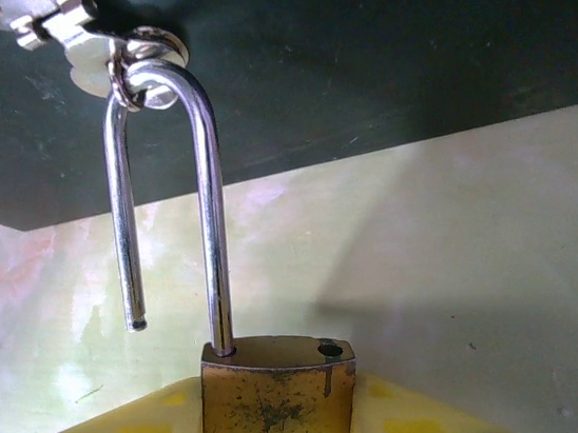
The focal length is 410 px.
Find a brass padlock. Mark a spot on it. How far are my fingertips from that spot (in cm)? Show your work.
Where the fingertips would meet: pixel (276, 398), depth ≈ 9.3 cm
Brass padlock: pixel (278, 395), depth ≈ 7.4 cm
Forward = object depth - fingertip depth = 7.4 - 9.3 = -1.9 cm
Right of the fingertips ≈ 0.0 cm
Down from the fingertips ≈ -0.8 cm
Distance = √(forward² + right² + down²) = √((-1.9)² + 0.0² + (-0.8)²) = 2.1 cm
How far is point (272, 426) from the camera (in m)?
0.07
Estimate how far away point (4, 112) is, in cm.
9.4
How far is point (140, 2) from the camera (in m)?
0.07
